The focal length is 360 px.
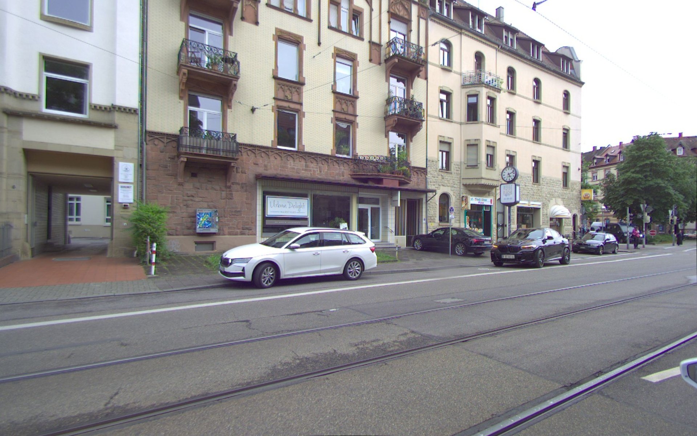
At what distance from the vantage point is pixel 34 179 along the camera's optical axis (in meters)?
15.4

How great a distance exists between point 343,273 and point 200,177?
9.35 metres

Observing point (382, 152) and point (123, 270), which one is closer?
point (123, 270)

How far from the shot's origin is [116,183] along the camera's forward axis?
46.7ft

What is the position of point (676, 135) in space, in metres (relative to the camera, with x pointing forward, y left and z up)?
(76.93, -70.12, 17.56)

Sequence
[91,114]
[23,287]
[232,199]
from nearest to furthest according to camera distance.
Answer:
[23,287], [91,114], [232,199]

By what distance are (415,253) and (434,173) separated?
28.0 ft

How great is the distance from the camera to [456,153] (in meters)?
25.7

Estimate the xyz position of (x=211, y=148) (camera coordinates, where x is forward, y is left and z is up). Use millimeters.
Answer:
(15558, 6076, 3010)

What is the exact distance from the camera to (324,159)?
1965cm

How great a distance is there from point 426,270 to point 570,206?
96.7ft

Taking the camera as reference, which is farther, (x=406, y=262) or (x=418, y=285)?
(x=406, y=262)

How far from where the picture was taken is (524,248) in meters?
14.7

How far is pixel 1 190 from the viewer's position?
12.4m

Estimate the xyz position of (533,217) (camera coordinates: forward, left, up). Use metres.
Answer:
(31.83, -16.20, 0.31)

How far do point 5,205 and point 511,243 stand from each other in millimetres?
18914

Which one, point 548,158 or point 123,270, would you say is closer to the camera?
point 123,270

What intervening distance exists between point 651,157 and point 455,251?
139 feet

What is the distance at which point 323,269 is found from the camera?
10.0 m

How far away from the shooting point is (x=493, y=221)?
2777 cm

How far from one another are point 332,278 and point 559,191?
31091 mm

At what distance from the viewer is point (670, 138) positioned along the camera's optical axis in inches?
3026

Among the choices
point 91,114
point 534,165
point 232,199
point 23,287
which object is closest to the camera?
point 23,287
